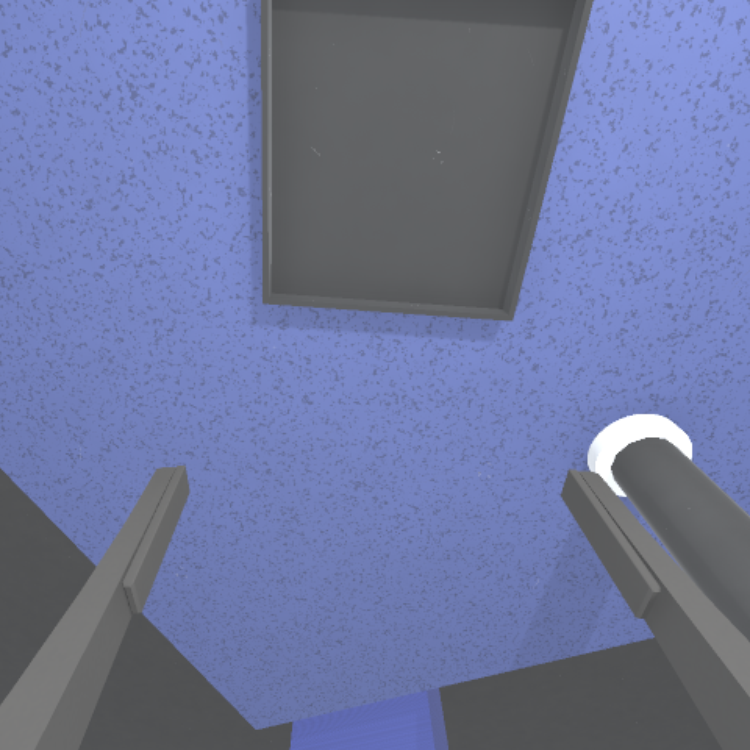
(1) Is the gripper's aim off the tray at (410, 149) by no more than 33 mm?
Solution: No.
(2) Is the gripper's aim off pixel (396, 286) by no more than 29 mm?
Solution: No.
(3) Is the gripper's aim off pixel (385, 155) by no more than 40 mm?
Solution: No.
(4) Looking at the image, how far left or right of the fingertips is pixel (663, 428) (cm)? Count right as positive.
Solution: +30.0
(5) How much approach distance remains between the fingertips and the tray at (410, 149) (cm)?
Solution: 31.0
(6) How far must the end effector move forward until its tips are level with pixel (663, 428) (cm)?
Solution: 28.1
